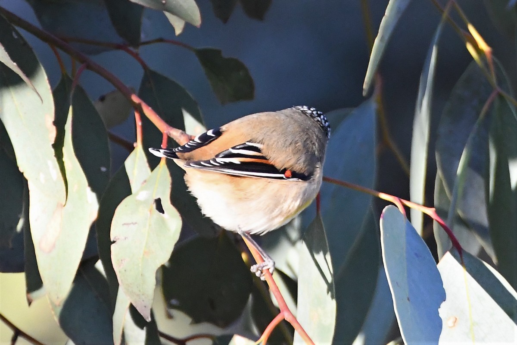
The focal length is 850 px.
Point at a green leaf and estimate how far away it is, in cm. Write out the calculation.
Pixel: (422, 132)
Edge pixels: (417, 231), (442, 16)
Apparent size = sqrt((442 - 417)**2 + (231 - 16)**2) = 216 px
Real size ~ 11.1 cm
Depth = focal length * real size / apparent size = 850 * 11.1 / 216 = 43.7 cm
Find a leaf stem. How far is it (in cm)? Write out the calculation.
Pixel: (398, 204)
Edge pixels: (323, 176), (462, 249)
Apparent size = sqrt((462 - 323)**2 + (249 - 176)**2) = 157 px
Real size ~ 7.2 cm
Depth = focal length * real size / apparent size = 850 * 7.2 / 157 = 39.0 cm
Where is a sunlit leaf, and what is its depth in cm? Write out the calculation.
Pixel: (144, 238)
Edge pixels: (137, 309), (160, 163)
Apparent size = sqrt((160 - 137)**2 + (309 - 163)**2) = 148 px
Real size ~ 6.6 cm
Depth = focal length * real size / apparent size = 850 * 6.6 / 148 = 37.9 cm
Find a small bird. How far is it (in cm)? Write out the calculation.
Pixel: (256, 170)
Edge pixels: (195, 197), (328, 136)
Apparent size = sqrt((328 - 195)**2 + (197 - 136)**2) = 146 px
Real size ~ 7.6 cm
Depth = focal length * real size / apparent size = 850 * 7.6 / 146 = 44.2 cm
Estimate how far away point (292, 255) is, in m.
0.464
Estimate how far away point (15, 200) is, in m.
0.421
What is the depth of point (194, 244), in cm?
47.0
